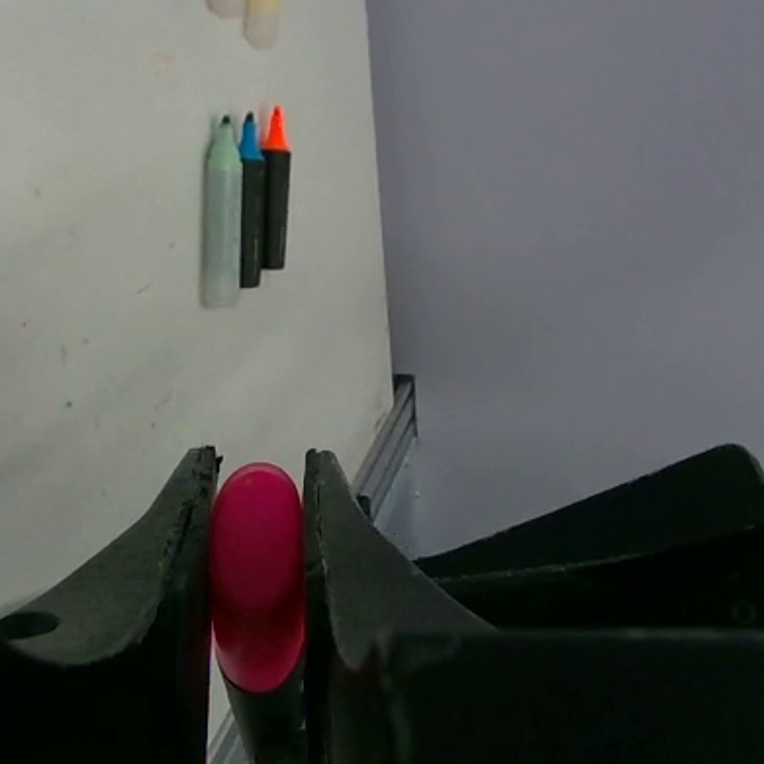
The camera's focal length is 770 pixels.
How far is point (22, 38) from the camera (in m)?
0.277
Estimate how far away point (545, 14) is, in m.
0.654
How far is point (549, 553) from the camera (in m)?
0.179
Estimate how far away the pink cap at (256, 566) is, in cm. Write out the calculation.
True span ≈ 3.6 cm
Endpoints: (252, 465), (262, 692)
Apparent span = sqrt((262 - 252)^2 + (692 - 465)^2) = 227 px
Distance from the camera = focal length * true span / apparent span = 770 * 3.6 / 227 = 12.2 cm
